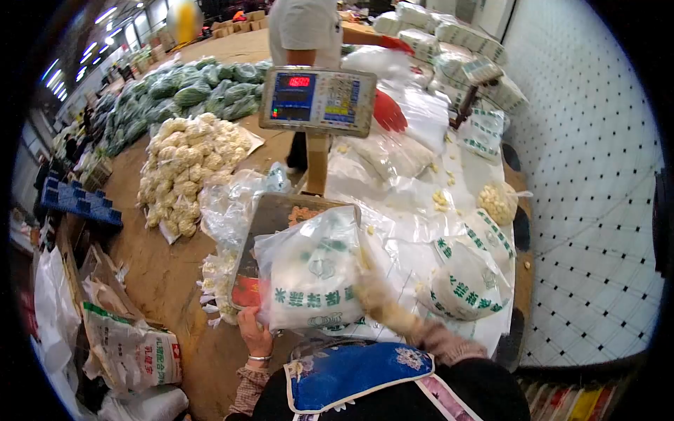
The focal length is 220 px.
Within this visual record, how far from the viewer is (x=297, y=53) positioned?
52.3 cm

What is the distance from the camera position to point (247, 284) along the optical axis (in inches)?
18.53

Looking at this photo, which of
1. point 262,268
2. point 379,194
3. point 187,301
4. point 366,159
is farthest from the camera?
point 187,301

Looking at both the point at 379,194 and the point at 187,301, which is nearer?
the point at 379,194

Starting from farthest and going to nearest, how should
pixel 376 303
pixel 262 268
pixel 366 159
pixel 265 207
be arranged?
pixel 366 159 > pixel 265 207 > pixel 262 268 > pixel 376 303

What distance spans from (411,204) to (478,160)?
18.30 inches

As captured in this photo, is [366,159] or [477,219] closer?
[477,219]

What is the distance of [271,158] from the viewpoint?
66.80 inches

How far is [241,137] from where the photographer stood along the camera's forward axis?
174.4cm

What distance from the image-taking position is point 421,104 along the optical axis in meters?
0.853

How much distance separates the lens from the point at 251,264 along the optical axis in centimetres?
49.8

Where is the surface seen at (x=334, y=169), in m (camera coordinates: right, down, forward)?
(-0.008, -0.144, 0.758)

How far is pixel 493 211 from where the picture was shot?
2.075 feet

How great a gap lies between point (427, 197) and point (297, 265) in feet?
1.720

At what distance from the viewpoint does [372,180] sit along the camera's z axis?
2.369ft

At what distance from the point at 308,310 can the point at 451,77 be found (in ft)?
4.392

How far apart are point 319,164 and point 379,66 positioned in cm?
67.1

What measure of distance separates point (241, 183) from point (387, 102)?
0.868 metres

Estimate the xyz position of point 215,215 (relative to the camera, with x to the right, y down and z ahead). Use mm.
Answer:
(-600, 19, 953)

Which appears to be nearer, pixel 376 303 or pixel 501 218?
pixel 376 303

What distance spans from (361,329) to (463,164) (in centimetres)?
75.9

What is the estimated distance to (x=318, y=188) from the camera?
0.634 m

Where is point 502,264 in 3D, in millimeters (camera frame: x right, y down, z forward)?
(537, 165, 537)
